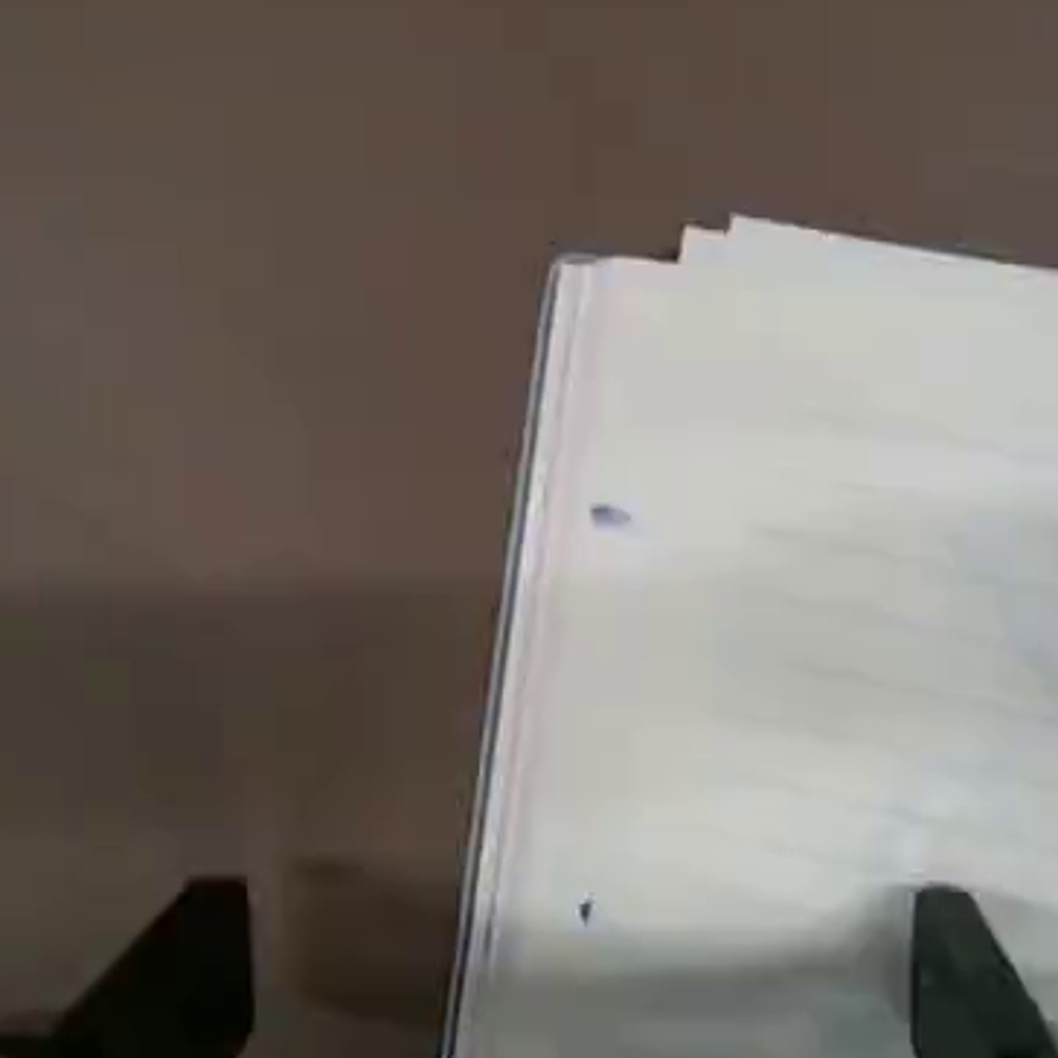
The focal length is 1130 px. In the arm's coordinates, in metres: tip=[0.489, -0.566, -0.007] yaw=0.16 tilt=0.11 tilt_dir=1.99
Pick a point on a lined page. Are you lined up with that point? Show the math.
Lined page: at (1024, 669)
Spot straight below the gripper: (587, 902)
Offset right in the picture: about 0.056 m
Offset up in the picture: about 0.033 m
Picture right, in the arm's axes = (cos(yaw), sin(yaw)) = (cos(0.16), sin(0.16)) = (0.987, 0.159)
Picture up, in the arm's axes = (-sin(yaw), cos(yaw)) = (-0.159, 0.987)
Move = offset right * picture right + offset up * picture up = 0.056 * (0.987, 0.159) + 0.033 * (-0.159, 0.987) = (0.050, 0.041) m
New position = tip + move = (0.489, -0.566) + (0.050, 0.041) = (0.539, -0.525) m
Length of the move = sqrt(0.050^2 + 0.041^2) = 0.065 m
Lined up (within 0.02 m)? 0.065 >= 0.02, so no
